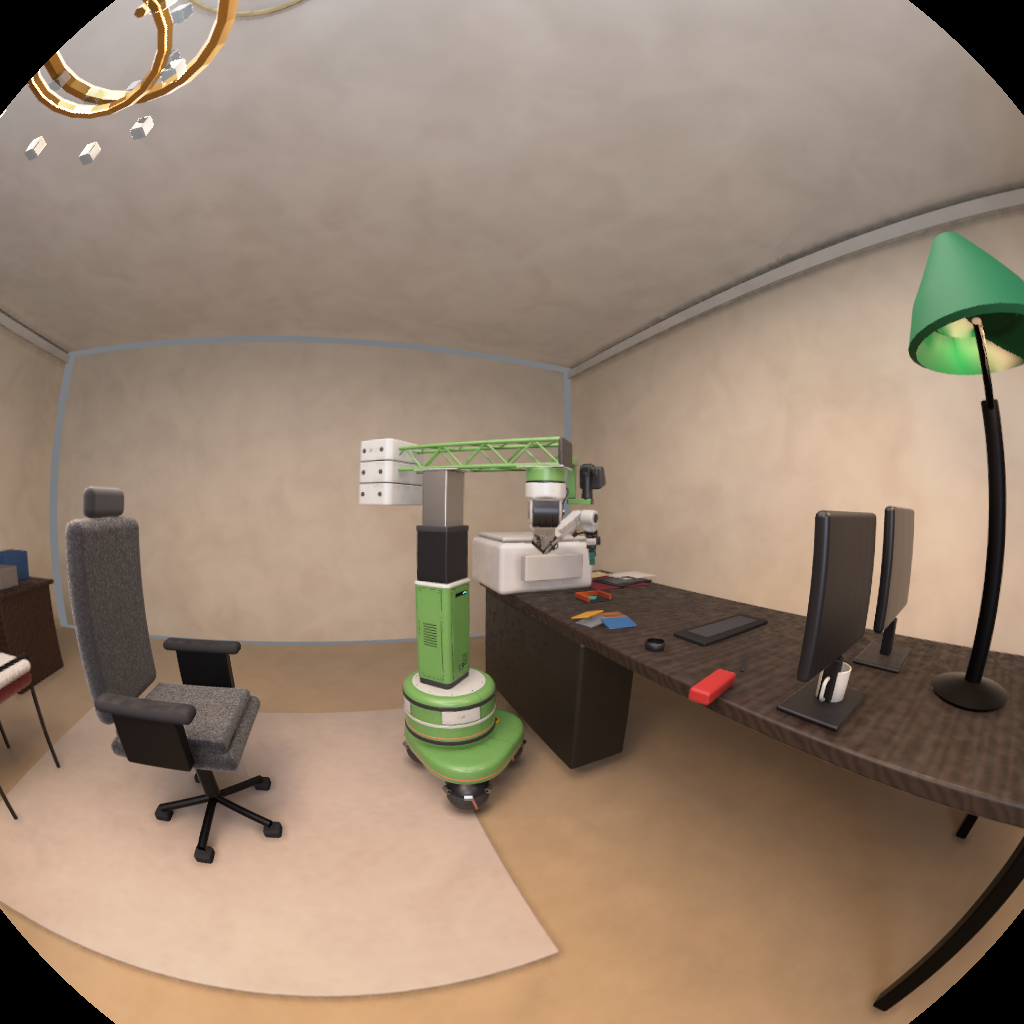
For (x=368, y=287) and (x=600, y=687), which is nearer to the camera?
(x=600, y=687)

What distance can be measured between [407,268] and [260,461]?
204.0 centimetres

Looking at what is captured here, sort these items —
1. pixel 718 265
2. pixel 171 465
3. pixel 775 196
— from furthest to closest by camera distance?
pixel 171 465
pixel 718 265
pixel 775 196

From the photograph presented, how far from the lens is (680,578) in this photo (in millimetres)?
2510

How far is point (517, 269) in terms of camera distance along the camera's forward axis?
2.085 meters

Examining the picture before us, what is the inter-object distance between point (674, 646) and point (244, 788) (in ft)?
5.870

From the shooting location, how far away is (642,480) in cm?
290.3

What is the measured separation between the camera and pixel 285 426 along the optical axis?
9.664ft

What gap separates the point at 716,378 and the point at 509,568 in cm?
177.6

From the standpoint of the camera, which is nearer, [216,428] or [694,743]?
[694,743]

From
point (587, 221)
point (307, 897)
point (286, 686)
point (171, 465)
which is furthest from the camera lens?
point (171, 465)

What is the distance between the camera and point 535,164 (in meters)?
1.197

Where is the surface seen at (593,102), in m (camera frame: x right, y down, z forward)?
(0.293, -1.472, 0.823)

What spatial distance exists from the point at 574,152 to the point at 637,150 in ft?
0.858

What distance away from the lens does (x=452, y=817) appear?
1.191m

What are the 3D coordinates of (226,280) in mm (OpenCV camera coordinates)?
(-1879, -1523, 1761)

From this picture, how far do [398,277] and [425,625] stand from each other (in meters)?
2.098

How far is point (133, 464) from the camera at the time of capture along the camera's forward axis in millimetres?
2332

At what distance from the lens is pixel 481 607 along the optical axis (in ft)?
12.101

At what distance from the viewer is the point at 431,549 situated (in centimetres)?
145.5

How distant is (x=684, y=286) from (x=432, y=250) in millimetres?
1597

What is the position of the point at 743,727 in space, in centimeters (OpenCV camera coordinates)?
(132.9, 123.7, 172.8)

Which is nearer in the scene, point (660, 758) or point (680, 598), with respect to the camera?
point (660, 758)
